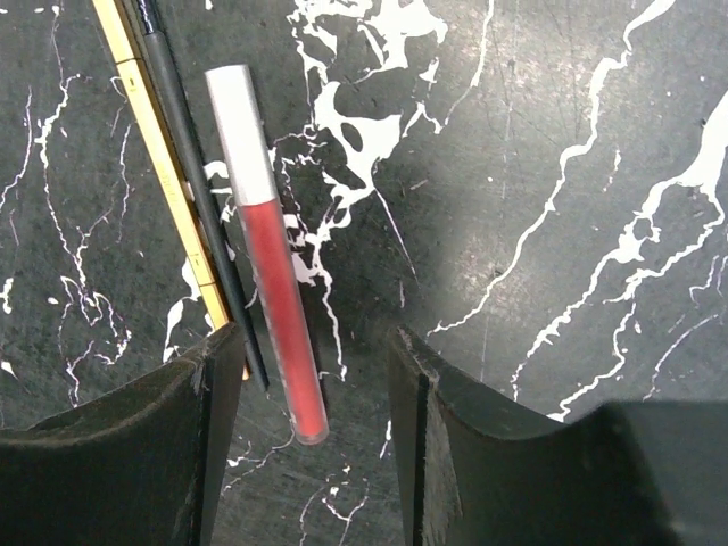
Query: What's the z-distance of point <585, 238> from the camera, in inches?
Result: ~6 in
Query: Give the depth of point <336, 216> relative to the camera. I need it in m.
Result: ~0.16 m
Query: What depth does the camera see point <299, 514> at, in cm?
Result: ~21 cm
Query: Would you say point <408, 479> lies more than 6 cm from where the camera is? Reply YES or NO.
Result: YES
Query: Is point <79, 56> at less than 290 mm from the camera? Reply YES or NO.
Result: YES
